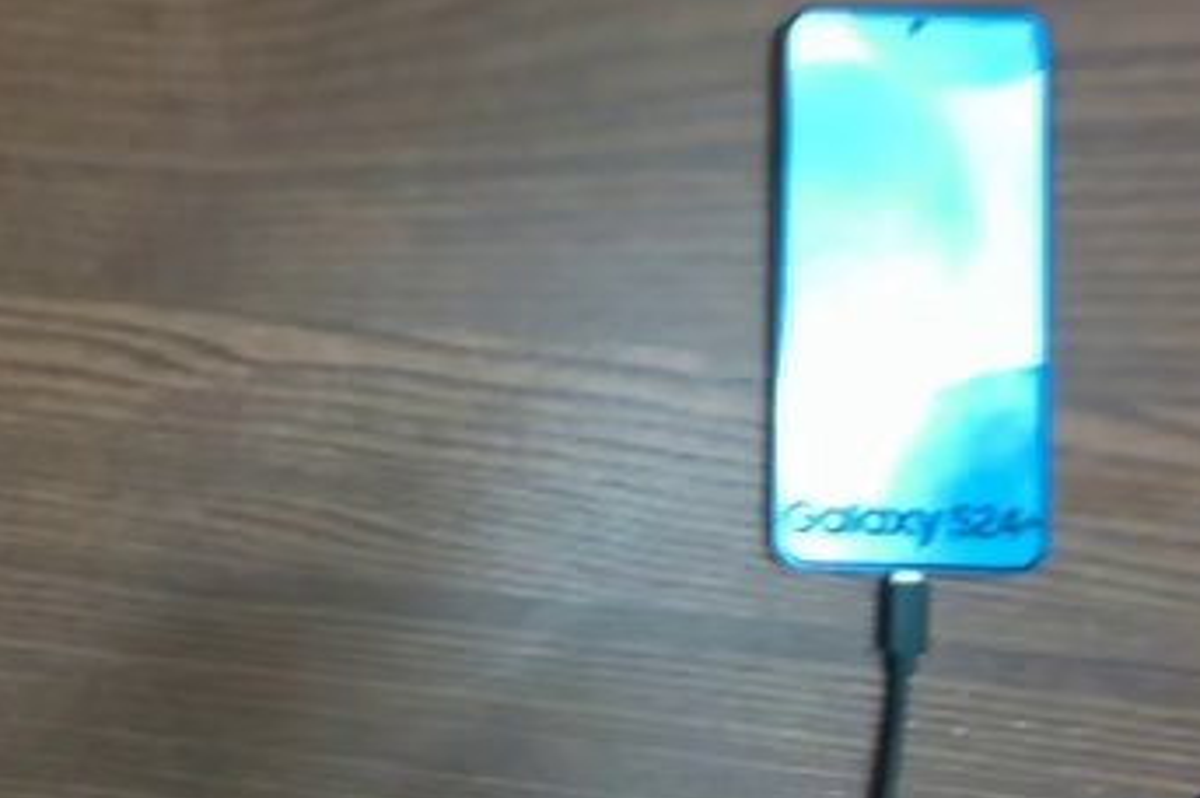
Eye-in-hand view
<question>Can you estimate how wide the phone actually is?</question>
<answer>7.5 centimetres.</answer>
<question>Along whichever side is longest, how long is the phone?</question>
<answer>15.6 centimetres.</answer>
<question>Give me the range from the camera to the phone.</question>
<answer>31.1 centimetres.</answer>
